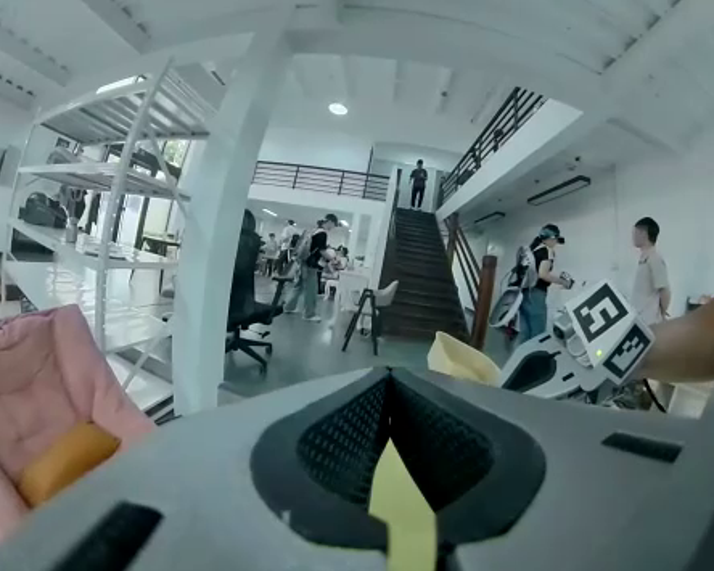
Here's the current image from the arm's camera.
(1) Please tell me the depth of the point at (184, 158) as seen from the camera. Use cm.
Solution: 582.3
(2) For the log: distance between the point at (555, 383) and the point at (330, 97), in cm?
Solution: 772.4
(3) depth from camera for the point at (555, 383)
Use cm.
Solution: 21.2
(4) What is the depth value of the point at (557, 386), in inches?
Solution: 8.2
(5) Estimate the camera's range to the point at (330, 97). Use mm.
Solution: 5633
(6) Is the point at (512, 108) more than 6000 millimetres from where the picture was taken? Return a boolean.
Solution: False
